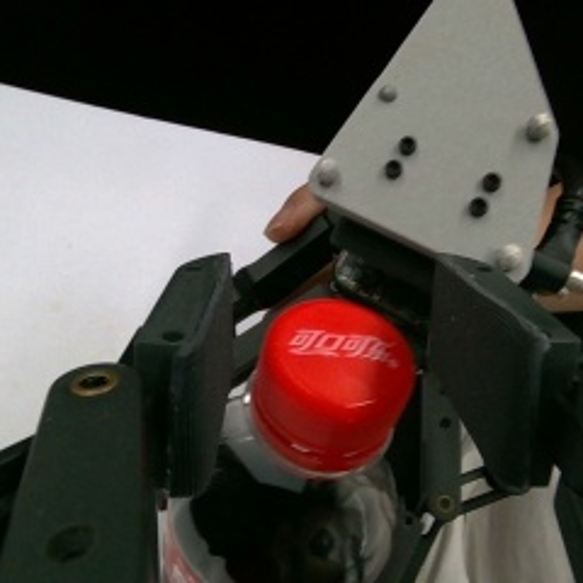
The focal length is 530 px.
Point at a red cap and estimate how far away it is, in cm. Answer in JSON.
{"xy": [331, 380], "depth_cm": 10.1}
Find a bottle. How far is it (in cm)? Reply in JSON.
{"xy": [290, 521], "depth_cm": 12.6}
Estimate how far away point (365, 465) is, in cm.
11.2
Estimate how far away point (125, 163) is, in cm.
45.6
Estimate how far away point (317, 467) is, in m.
0.11
